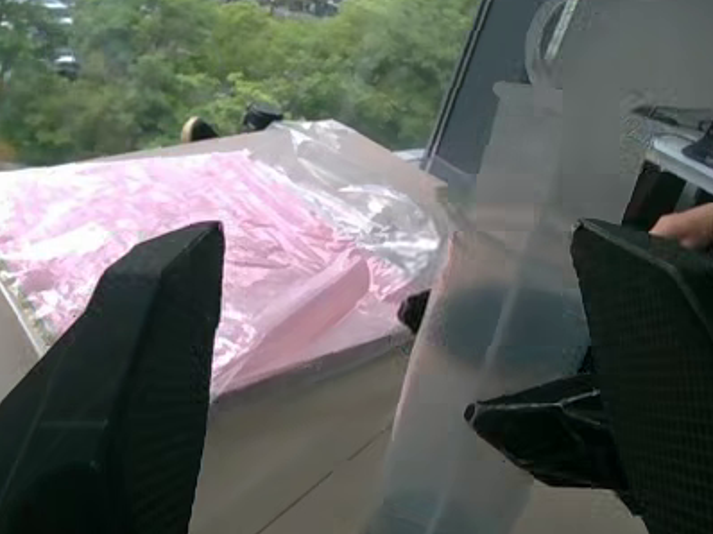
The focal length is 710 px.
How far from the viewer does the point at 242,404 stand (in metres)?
0.448

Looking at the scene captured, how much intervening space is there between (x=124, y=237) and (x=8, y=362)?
0.462 ft

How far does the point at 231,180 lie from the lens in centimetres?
65.7

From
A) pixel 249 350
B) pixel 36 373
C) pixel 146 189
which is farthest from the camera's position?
pixel 146 189

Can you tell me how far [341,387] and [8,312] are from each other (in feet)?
0.726

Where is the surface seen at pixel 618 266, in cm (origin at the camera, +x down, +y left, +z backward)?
(0.0, -3.3, -9.0)

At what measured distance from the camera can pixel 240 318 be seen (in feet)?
1.614

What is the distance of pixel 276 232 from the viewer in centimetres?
59.9

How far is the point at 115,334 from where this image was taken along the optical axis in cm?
6.9

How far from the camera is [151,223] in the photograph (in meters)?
0.556

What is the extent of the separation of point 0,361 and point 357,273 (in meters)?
0.267

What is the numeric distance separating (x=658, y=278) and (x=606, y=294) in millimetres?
14

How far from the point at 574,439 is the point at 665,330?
8.4cm

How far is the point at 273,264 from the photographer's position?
0.557 meters

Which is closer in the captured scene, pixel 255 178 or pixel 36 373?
pixel 36 373

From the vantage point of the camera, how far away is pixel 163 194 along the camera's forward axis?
0.601m

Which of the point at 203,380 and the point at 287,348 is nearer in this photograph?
the point at 203,380

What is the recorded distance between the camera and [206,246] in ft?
0.305

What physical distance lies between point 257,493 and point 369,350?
0.153 metres

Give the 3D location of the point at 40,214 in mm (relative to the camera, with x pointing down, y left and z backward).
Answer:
(-40, 238, -524)

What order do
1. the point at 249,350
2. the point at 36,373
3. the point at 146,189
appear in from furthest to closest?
the point at 146,189 > the point at 249,350 > the point at 36,373

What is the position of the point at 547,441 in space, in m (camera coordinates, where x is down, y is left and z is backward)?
(0.037, -0.041, -0.157)

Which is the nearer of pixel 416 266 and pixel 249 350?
pixel 249 350
